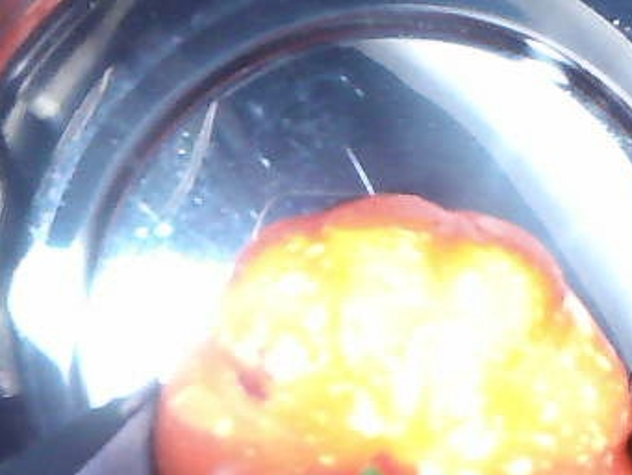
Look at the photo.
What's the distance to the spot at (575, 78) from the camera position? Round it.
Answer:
7 in
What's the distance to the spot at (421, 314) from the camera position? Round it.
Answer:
4 in
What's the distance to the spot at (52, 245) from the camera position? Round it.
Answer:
7 in
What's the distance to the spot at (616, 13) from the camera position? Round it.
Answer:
6 in
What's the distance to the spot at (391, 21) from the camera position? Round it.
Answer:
7 in
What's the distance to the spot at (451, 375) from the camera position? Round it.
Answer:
4 in
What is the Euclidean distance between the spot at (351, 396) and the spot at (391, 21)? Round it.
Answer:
4 in
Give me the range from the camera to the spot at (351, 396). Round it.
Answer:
4 in
